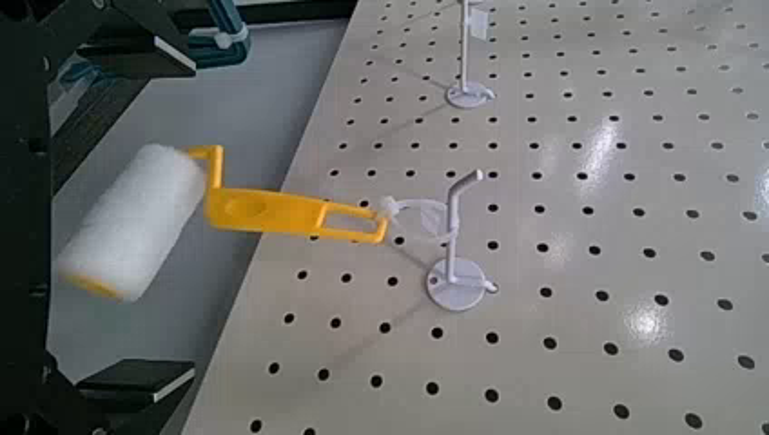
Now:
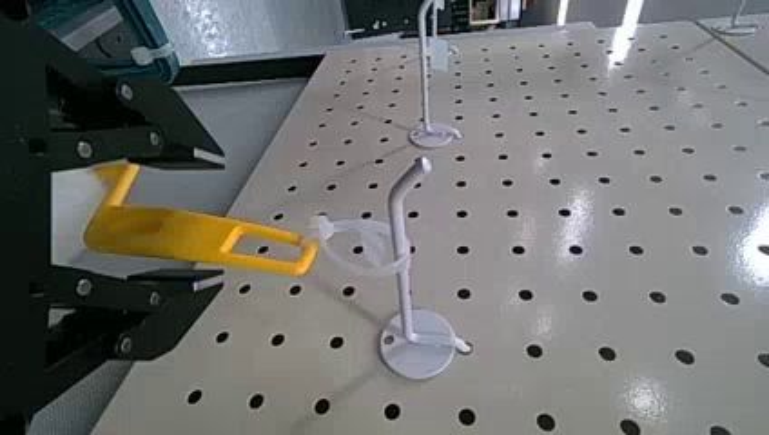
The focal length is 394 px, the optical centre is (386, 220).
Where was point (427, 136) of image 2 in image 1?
[463, 96]
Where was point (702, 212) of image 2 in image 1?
[702, 180]
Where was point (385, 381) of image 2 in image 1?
[431, 311]
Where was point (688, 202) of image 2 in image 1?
[692, 169]
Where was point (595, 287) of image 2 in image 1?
[600, 243]
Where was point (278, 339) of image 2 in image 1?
[346, 277]
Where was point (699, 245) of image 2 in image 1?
[692, 209]
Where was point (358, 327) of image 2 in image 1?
[408, 269]
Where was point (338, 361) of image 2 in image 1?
[394, 295]
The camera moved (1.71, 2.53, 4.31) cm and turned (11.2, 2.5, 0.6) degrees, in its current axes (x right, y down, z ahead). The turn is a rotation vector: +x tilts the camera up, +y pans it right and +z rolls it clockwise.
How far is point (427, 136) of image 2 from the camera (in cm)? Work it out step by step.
In image 1: (463, 96)
Lens distortion: small
With the camera's turn undone = (463, 96) rotated by (-11.2, -2.5, -0.6) degrees = (442, 177)
Shift in y = 177 − 136 = 41 px
Pixels from centre = 177 − 220 = -43 px
Depth = (focal length × move down − pixels from centre × move ahead) / shift = (394 × 2.53 − (-43) × 4.31) / 41 = (996.82 − (-185.33)) / 41 = 1182.15 / 41 = 28.8 cm
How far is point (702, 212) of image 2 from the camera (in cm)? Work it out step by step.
In image 1: (702, 180)
Lens distortion: small
With the camera's turn undone = (702, 180) rotated by (-11.2, -2.5, -0.6) degrees = (674, 254)
Shift in y = 254 − 212 = 42 px
Pixels from centre = 254 − 220 = 34 px
Depth = (focal length × move down − pixels from centre × move ahead) / shift = (394 × 2.53 − 34 × 4.31) / 42 = (996.82 − 146.54) / 42 = 850.28 / 42 = 20.2 cm
